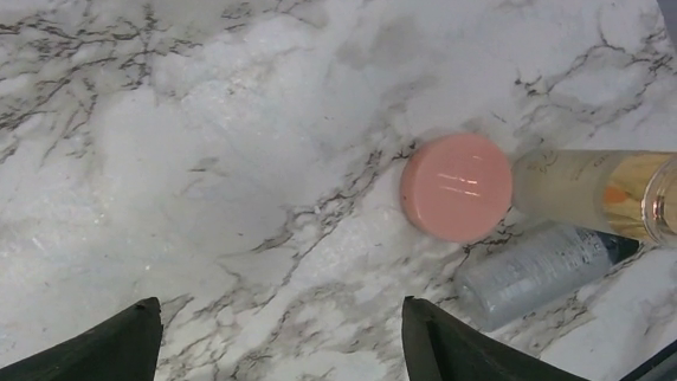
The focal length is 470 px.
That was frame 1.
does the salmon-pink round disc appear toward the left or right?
Right.
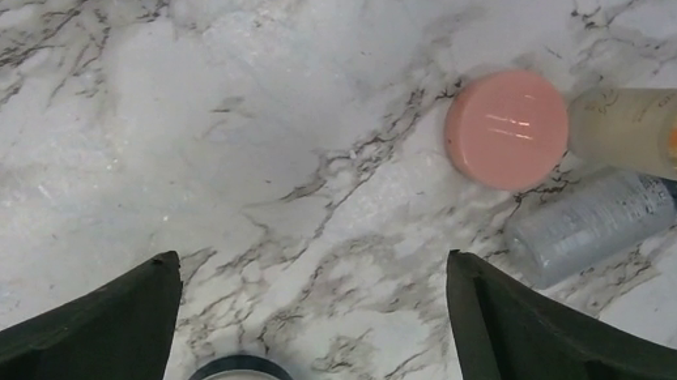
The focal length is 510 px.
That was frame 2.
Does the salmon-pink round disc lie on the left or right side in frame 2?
Right.
